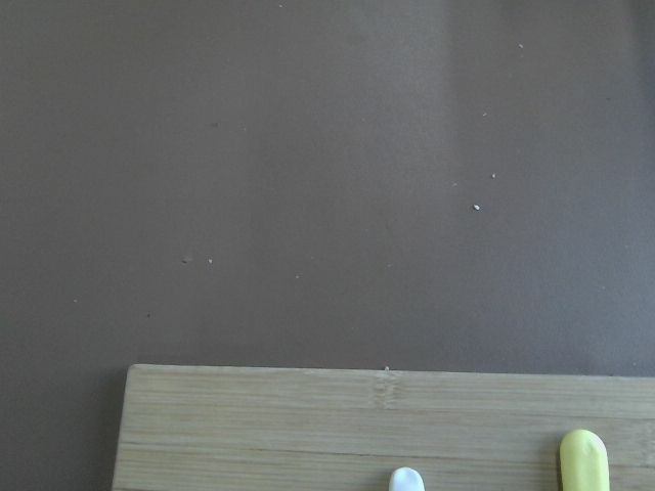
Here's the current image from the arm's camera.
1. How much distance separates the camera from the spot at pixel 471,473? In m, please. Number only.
0.235
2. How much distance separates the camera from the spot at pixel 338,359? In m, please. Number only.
0.273
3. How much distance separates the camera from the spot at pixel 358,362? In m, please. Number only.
0.271
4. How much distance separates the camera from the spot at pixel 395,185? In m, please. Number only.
0.298
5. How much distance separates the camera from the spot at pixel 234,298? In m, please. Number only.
0.288
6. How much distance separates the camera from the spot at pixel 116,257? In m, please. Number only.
0.302
